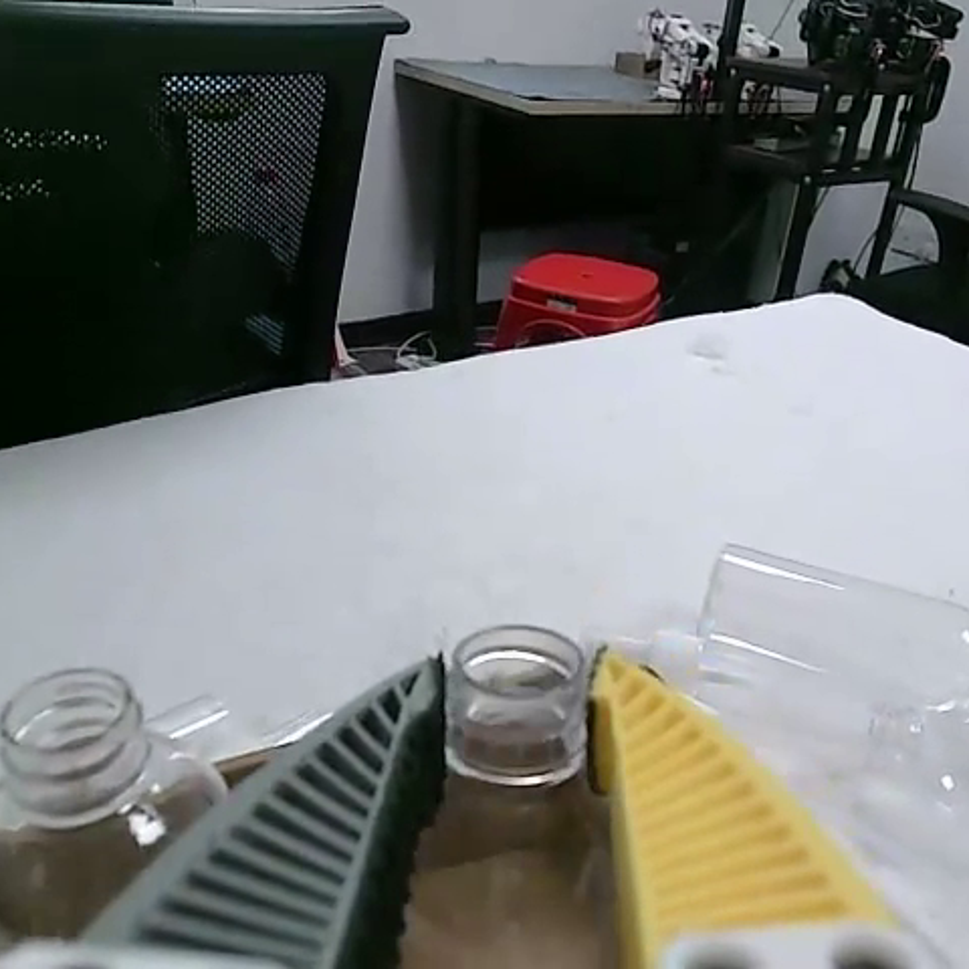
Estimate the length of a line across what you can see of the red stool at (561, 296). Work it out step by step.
Actual size ≈ 28.3 cm
Endpoints: (503, 305), (657, 282)
Size in the image = sqrt((657 - 503)^2 + (305 - 282)^2) = 156 px
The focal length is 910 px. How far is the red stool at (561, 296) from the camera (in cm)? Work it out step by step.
Depth = focal length * actual size / size in the image = 910 * 28.3 / 156 = 165.1 cm
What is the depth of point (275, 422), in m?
0.45
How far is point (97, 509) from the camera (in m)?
0.38
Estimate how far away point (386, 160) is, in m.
2.02
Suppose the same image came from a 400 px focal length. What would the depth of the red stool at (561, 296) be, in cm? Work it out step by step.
Depth = focal length * actual size / size in the image = 400 * 28.3 / 156 = 72.6 cm
